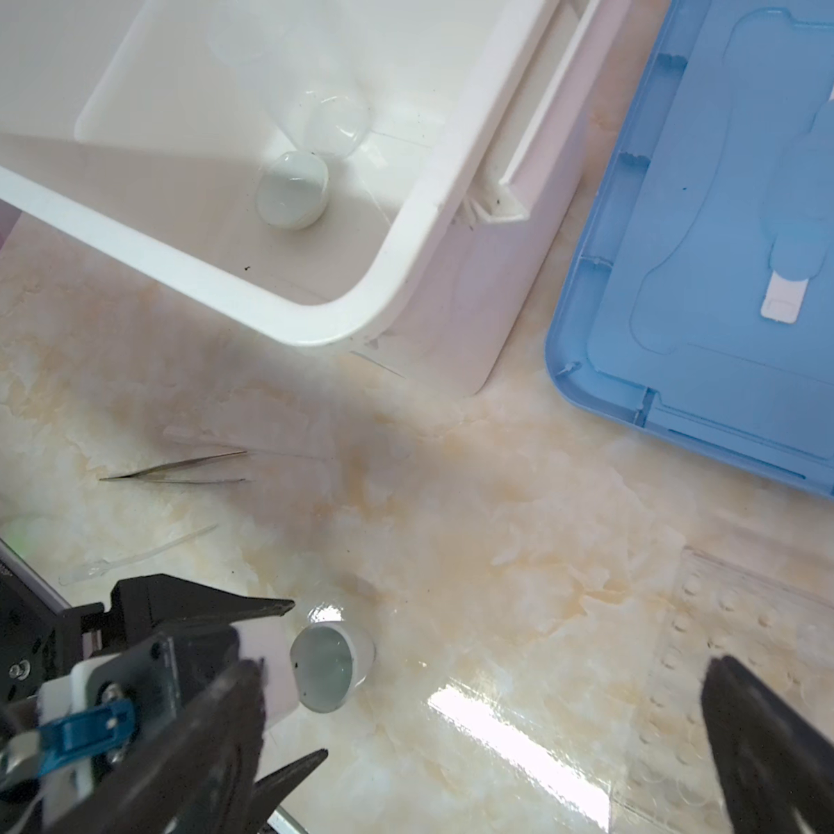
- In a horizontally flipped, selfie-style version of this photo, is the large white bin seen at [80, 105] on the left or right?
= right
- Is the blue lid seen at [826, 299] inside a full-height crop that spans from the image's left edge to the gripper?
= no
